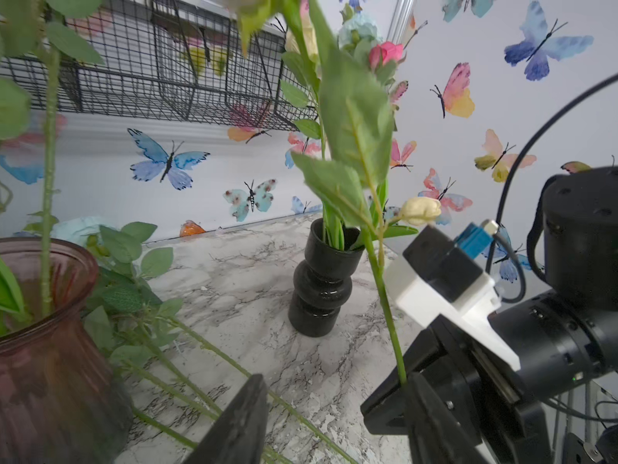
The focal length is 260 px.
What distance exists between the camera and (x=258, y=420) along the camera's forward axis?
84mm

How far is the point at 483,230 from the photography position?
12.8cm

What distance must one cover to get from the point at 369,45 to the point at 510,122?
39.1cm

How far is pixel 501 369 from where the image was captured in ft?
0.46

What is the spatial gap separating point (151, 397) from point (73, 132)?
1.254ft

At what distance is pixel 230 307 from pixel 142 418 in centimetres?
18.4

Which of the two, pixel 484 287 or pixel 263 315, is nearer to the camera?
pixel 484 287

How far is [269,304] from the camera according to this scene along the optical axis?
496 millimetres

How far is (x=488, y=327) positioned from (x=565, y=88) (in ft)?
2.08

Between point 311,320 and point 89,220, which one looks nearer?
point 89,220

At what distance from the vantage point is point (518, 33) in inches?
20.84

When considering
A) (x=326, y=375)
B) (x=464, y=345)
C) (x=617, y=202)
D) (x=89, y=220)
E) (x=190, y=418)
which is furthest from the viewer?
(x=326, y=375)

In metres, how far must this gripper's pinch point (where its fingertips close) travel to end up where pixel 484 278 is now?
0.09

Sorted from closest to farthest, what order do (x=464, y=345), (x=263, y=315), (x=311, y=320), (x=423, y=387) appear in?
(x=423, y=387) → (x=464, y=345) → (x=311, y=320) → (x=263, y=315)

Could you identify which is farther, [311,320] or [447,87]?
[447,87]

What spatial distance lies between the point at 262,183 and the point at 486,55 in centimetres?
60.7

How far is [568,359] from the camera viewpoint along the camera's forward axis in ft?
0.44

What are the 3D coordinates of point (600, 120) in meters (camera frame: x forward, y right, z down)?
(0.458, 0.565, -0.203)

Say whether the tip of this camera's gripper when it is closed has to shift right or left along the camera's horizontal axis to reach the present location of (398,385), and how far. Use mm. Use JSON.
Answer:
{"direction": "right", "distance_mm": 53}

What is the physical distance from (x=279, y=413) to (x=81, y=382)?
22.2cm

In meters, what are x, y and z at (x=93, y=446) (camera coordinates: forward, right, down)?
(0.244, -0.190, 0.177)

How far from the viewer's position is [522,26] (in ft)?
1.72

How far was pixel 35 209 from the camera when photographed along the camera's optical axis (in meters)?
0.45

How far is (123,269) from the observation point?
336 millimetres

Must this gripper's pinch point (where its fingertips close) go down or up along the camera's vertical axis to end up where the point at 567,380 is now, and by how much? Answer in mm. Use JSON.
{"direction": "down", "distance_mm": 28}

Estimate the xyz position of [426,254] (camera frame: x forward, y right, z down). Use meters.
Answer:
(0.131, 0.062, 0.011)

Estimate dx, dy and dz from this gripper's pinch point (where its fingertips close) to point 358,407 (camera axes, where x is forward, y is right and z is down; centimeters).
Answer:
(28.3, 6.6, 19.2)
